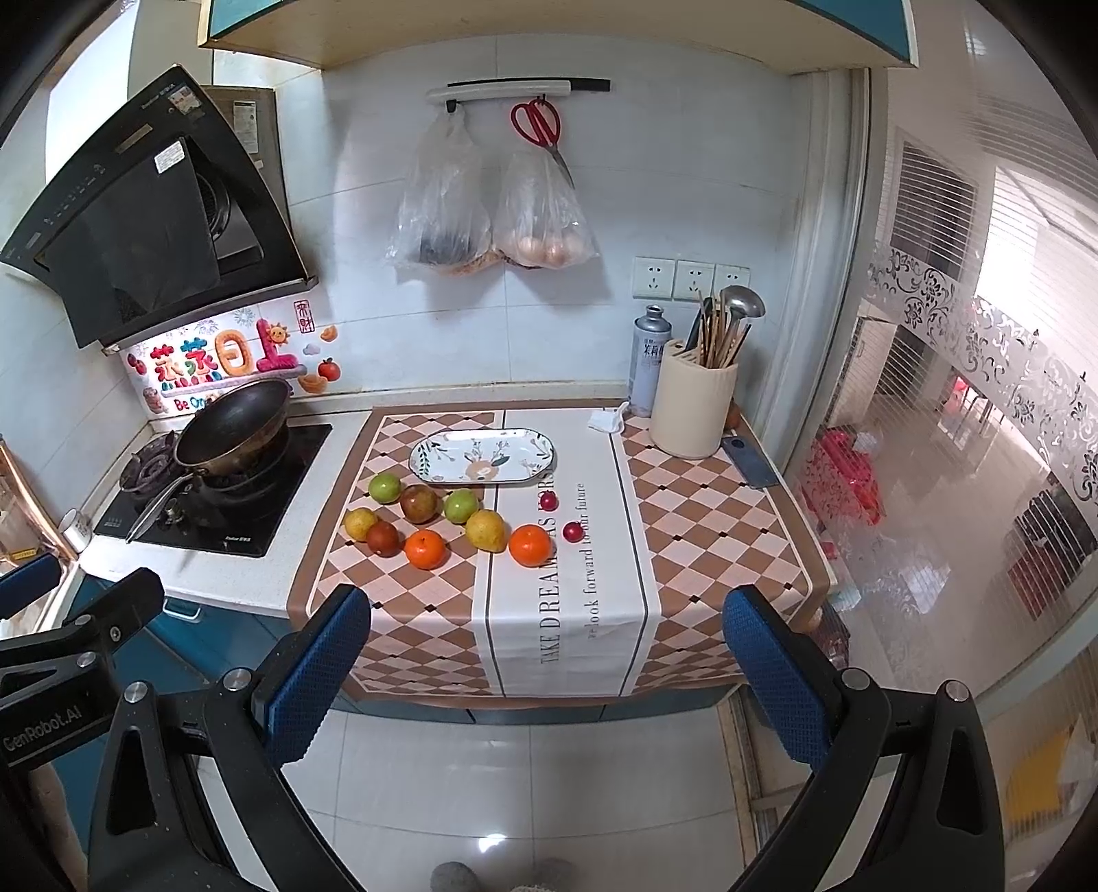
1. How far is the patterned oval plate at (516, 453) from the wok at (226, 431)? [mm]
710 mm
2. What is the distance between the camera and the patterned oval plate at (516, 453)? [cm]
84.2 cm
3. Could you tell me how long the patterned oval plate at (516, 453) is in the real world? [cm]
28.6 cm
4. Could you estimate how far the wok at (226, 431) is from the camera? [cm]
80.4 cm
